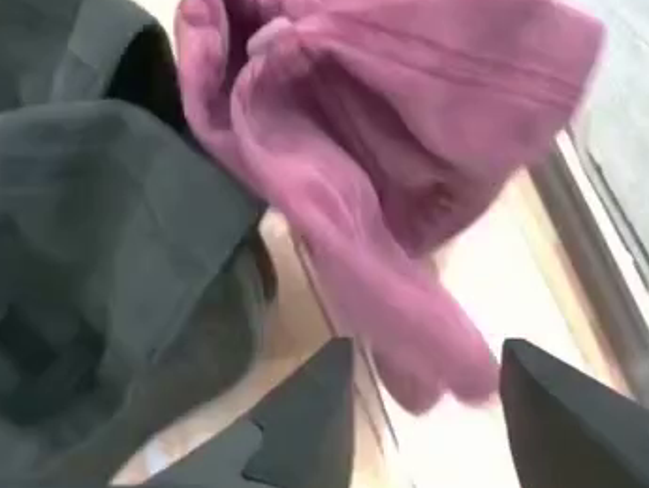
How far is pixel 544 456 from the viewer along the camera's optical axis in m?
0.083

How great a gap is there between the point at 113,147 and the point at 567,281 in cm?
31.0

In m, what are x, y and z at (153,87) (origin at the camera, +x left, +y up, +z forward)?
(0.064, 0.059, 0.236)

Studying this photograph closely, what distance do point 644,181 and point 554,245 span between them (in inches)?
50.39

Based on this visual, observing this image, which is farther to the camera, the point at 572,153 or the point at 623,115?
the point at 623,115

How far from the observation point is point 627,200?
4.823ft

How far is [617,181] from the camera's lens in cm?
149.1

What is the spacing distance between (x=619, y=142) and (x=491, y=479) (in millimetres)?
1433

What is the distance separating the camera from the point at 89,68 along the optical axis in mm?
228

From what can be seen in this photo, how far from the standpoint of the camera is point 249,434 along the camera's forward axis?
0.070 metres

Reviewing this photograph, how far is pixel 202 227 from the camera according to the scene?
21.1 centimetres

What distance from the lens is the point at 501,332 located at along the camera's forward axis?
0.383 meters

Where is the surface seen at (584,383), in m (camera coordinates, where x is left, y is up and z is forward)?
(-0.036, -0.019, 0.082)

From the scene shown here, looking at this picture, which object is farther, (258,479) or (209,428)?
(209,428)

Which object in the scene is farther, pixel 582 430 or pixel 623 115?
pixel 623 115

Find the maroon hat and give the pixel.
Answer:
(388, 81)

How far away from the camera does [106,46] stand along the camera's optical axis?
22.7 centimetres

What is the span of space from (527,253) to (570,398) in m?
0.348
